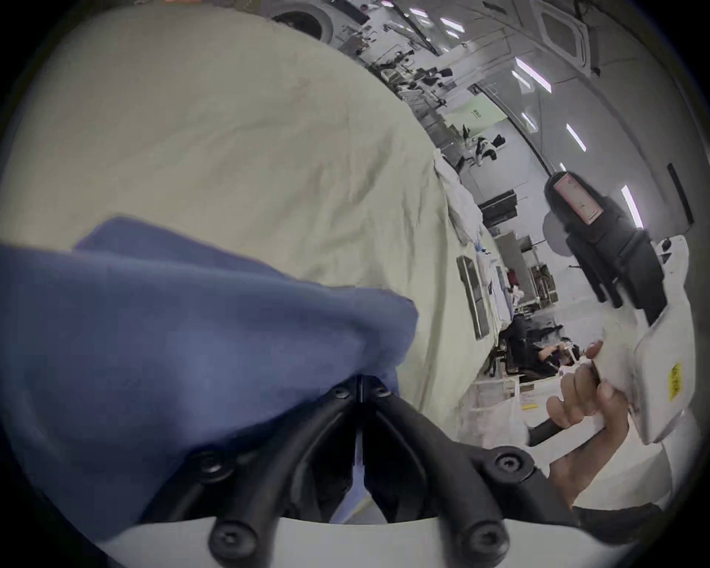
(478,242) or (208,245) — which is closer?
(208,245)

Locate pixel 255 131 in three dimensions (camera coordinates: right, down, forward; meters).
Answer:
(-0.080, -0.123, 0.128)

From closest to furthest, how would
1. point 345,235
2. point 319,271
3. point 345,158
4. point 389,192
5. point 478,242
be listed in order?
1. point 319,271
2. point 345,235
3. point 345,158
4. point 389,192
5. point 478,242

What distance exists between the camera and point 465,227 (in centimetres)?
41.1

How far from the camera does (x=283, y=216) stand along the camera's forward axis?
13.2 cm

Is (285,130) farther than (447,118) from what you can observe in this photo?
No

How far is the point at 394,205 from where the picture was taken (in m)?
0.246

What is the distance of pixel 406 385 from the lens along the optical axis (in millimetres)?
173

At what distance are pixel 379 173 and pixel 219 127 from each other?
19.4cm

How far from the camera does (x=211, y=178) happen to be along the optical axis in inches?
3.89

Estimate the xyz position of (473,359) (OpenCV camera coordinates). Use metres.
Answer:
(0.192, 0.123, 0.295)

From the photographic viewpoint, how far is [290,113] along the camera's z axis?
0.162 meters

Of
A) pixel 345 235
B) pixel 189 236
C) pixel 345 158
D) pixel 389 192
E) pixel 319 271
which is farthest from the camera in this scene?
pixel 389 192

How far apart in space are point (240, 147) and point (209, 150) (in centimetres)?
2.5

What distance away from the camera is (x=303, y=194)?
0.487 feet

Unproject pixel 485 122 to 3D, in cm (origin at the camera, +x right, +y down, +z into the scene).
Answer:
(288.0, -358.3, 313.5)

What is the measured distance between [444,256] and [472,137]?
4351mm

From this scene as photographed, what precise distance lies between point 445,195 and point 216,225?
1.575 ft

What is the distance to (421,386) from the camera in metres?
0.186

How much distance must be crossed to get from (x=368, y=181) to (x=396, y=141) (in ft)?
0.707

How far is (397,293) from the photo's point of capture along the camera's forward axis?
190mm

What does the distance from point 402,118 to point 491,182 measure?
4.727m

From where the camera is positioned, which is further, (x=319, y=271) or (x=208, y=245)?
(x=319, y=271)
